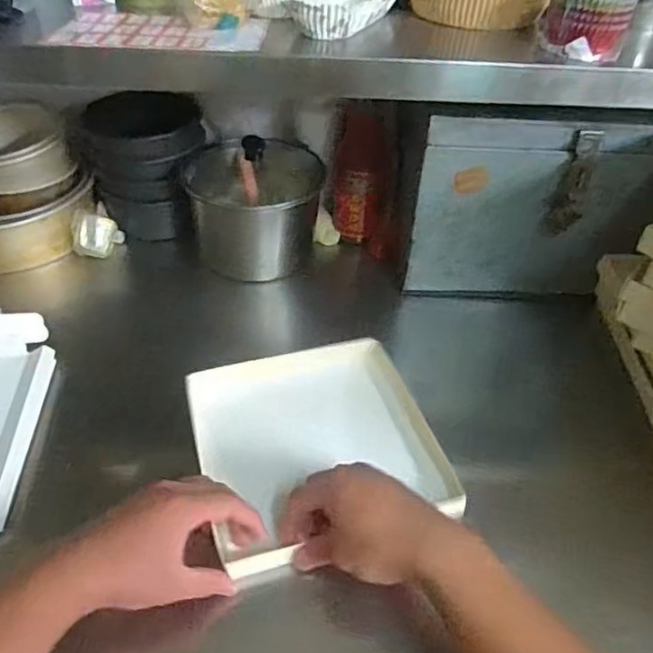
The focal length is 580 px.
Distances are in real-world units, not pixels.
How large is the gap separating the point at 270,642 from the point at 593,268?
1.831 ft

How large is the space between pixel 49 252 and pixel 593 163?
27.31 inches

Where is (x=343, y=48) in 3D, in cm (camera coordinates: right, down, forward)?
(1.7, -27.9, 58.0)

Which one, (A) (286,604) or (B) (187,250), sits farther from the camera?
(B) (187,250)

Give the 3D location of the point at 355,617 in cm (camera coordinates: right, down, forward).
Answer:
(2.5, 25.5, 52.1)

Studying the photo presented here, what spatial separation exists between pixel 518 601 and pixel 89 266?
2.316 feet

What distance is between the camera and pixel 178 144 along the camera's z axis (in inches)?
31.26

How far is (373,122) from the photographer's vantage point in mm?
786

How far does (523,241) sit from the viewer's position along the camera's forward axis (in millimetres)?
729

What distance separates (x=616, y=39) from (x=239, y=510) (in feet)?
1.805

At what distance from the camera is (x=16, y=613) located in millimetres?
393

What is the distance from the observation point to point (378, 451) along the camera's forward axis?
1.905ft

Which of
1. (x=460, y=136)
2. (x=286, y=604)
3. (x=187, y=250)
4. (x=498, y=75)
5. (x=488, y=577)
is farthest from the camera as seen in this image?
(x=187, y=250)

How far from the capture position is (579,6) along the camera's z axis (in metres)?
0.532

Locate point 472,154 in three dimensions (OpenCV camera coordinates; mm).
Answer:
(164, -194, 652)

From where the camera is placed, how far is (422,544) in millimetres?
421

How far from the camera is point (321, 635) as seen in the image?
1.718 ft

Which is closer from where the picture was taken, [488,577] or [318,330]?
[488,577]

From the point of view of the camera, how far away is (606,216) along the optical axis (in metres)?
0.697

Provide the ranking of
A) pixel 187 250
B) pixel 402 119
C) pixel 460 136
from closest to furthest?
pixel 460 136 → pixel 402 119 → pixel 187 250

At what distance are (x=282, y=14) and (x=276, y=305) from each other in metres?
0.395

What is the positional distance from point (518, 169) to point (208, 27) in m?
0.367

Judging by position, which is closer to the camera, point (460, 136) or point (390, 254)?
point (460, 136)
